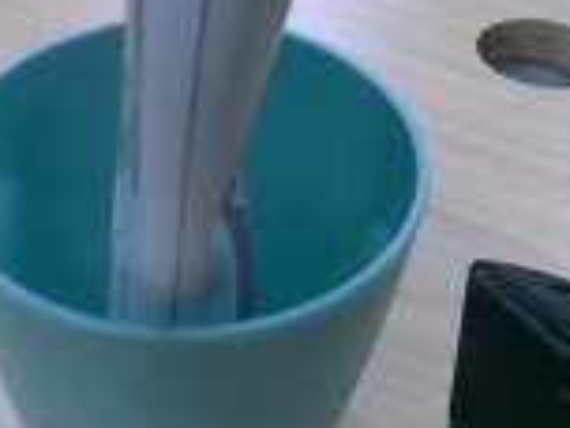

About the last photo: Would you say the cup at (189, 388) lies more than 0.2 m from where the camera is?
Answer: nope
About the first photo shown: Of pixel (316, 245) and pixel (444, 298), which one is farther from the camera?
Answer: pixel (444, 298)
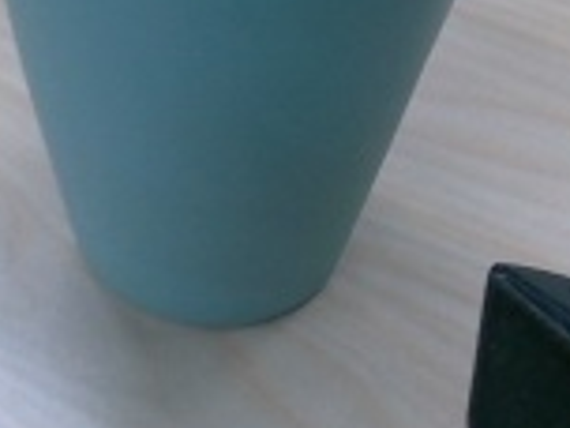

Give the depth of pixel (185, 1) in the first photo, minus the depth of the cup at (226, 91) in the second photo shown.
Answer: -0.045 m
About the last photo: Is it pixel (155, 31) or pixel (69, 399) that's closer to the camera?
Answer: pixel (155, 31)
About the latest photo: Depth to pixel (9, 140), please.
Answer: ~0.232 m
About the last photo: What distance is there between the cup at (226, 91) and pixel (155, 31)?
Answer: ~0.016 m
